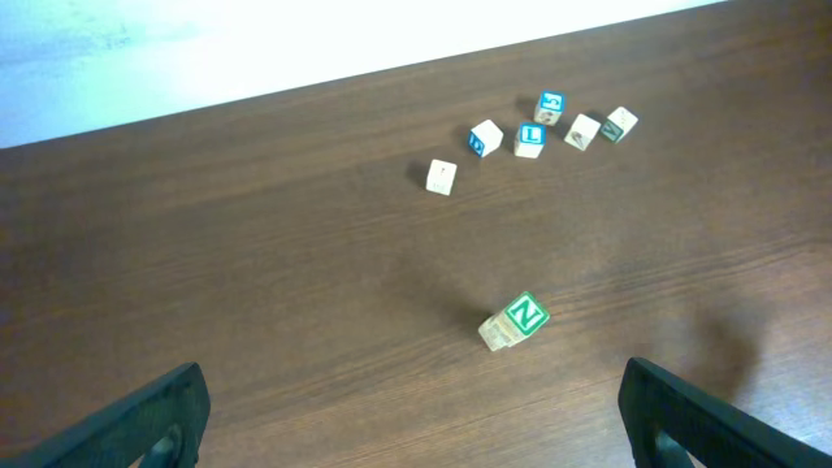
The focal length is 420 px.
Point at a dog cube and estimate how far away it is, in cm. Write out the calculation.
Pixel: (486, 134)
Endpoints: (471, 147), (498, 129)
Apparent size = sqrt((498 - 471)^2 + (147 - 129)^2) = 32 px
Real size ≈ 4.1 cm
Depth = focal length * real size / apparent size = 420 * 4.1 / 32 = 53.8 cm
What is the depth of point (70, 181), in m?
0.53
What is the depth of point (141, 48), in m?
0.48
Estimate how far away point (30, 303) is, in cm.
47.0
